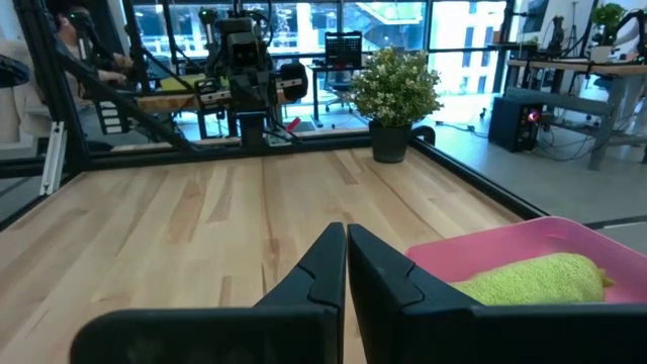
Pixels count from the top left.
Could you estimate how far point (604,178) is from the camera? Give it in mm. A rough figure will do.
2667 mm

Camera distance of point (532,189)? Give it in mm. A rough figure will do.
2529 mm

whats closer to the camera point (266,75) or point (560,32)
Point (266,75)

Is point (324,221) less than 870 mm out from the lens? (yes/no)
Yes

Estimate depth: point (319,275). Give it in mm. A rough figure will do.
70 mm

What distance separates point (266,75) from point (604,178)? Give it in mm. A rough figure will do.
3221 mm

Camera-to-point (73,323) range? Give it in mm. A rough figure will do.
292 mm

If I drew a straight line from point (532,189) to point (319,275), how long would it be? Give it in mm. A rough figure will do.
2954 mm

